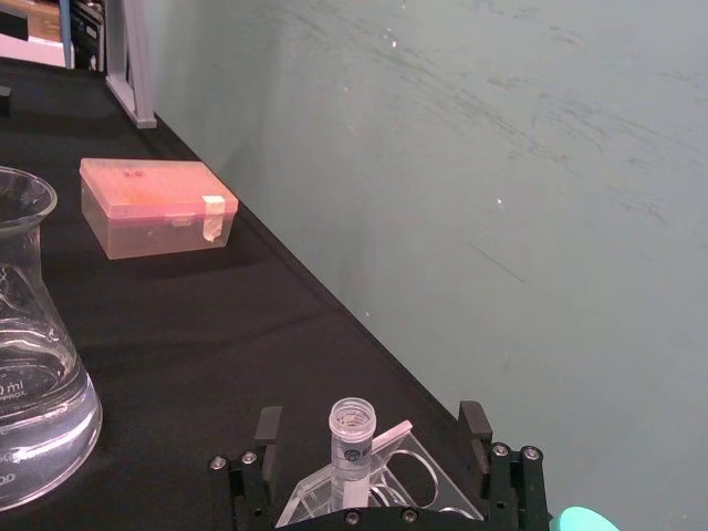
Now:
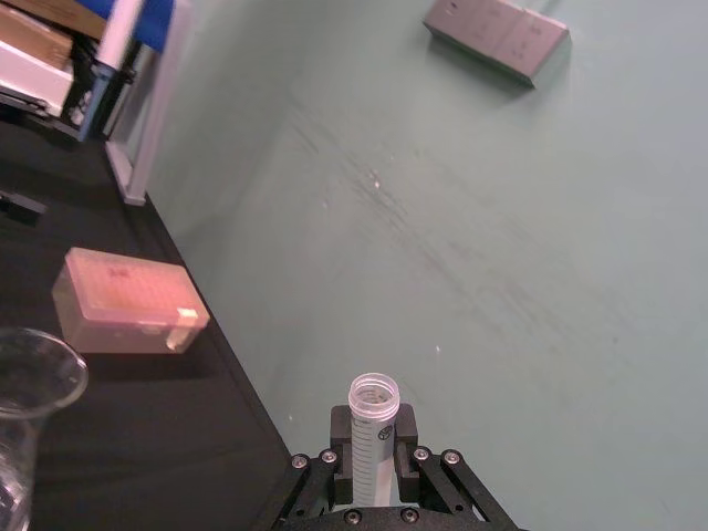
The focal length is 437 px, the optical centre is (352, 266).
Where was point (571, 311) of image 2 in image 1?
[649, 107]
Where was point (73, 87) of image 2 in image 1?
[78, 56]
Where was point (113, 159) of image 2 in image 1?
[115, 90]
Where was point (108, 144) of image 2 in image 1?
[108, 78]
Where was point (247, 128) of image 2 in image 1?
[248, 37]
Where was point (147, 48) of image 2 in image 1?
out of view
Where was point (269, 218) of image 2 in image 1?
[295, 123]
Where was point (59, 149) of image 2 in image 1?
[60, 93]
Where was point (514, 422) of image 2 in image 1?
[601, 252]
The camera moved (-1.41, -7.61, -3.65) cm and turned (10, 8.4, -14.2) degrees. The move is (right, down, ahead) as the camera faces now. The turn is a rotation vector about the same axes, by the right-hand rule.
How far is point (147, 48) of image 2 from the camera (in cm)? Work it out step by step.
Same point in image 1: out of view, so can't triangulate
Depth ~ 59.1 cm
